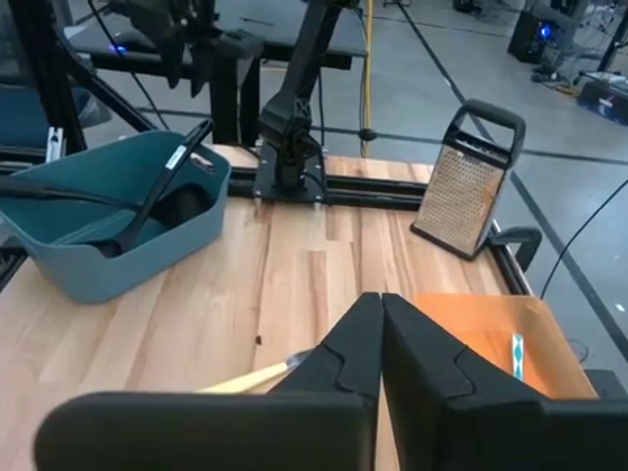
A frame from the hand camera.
- Assess if the surface at [421, 88] is at a larger distance from the camera than the surface at [432, 47]. True or false?
- false
- Which one is more in the foreground, the surface at [202, 241] or the surface at [293, 20]?
- the surface at [202, 241]
- Check whether the distance from the camera to the surface at [198, 50] is below 100 centimetres. True or false?
- true
- How far does the surface at [202, 241] sit from the surface at [198, 50] (cm)? Roughly is fine. Say it as you would aloud.
- twenty-seven centimetres
- Q: distance between the surface at [209, 298] and the surface at [432, 47] (cm)? Roughly is fine. Say it as you would aloud.
- five hundred thirteen centimetres
- Give me the difference in range between the surface at [347, 97] and the surface at [209, 298], the first being farther. [cm] Roughly is fine. Say it as you would aloud.
- two hundred eighty-three centimetres
